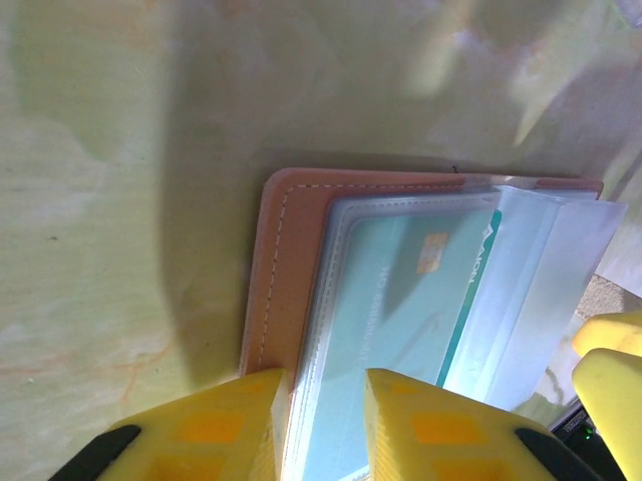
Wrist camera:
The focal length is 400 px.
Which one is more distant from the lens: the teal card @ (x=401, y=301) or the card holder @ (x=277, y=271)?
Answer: the teal card
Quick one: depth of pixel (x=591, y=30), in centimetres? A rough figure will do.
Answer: ~12 centimetres
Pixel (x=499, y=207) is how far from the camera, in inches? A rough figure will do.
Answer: ~4 inches
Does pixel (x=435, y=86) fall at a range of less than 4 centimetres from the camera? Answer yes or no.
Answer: no
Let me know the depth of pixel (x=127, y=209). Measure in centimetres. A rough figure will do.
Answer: ~6 centimetres
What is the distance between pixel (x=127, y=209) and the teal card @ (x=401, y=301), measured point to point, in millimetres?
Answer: ~66 millimetres
